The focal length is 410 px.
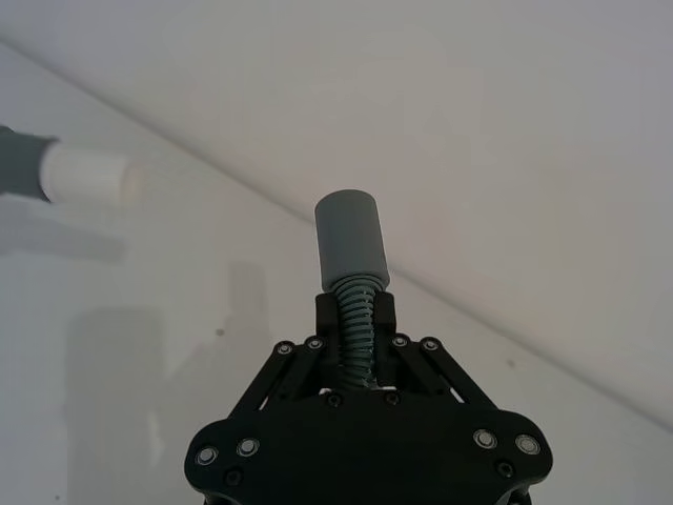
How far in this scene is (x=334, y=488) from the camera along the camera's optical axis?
0.09m

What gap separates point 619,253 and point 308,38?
0.29 m

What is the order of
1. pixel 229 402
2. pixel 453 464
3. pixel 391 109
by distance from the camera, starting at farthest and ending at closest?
pixel 391 109, pixel 229 402, pixel 453 464

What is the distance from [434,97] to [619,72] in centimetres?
11.0

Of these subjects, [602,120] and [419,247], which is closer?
[602,120]

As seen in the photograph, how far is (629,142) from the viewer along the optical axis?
0.860 feet

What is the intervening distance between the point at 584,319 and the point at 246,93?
352 mm

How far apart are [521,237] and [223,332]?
24.4 centimetres

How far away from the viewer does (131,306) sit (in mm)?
242

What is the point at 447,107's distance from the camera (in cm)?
29.2

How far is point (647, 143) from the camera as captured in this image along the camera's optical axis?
259 mm

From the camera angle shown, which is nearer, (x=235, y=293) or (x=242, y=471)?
(x=242, y=471)

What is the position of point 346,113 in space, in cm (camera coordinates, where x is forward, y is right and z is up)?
(32.3, 0.6, 10.9)

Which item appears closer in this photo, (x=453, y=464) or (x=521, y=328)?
(x=453, y=464)

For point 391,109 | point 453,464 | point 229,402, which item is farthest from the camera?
point 391,109

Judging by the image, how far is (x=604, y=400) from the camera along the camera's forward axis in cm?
32.9

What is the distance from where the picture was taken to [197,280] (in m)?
0.27

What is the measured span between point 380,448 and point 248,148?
31.5 centimetres

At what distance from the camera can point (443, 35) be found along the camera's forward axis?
266 millimetres

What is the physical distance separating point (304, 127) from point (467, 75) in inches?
5.30

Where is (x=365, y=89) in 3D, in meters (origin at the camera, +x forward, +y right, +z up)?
(0.306, 0.020, 0.121)

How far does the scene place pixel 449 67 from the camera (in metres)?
0.28

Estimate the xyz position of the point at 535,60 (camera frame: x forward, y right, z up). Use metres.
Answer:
(0.254, 0.122, 0.119)
